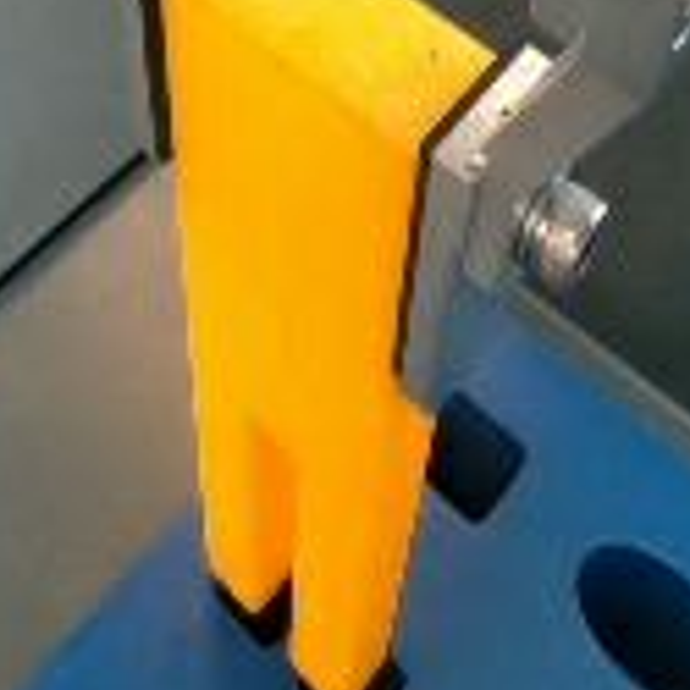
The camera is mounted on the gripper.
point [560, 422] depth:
27.3 cm.
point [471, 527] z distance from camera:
25.3 cm.
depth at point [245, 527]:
20.7 cm.
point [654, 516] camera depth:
25.7 cm.
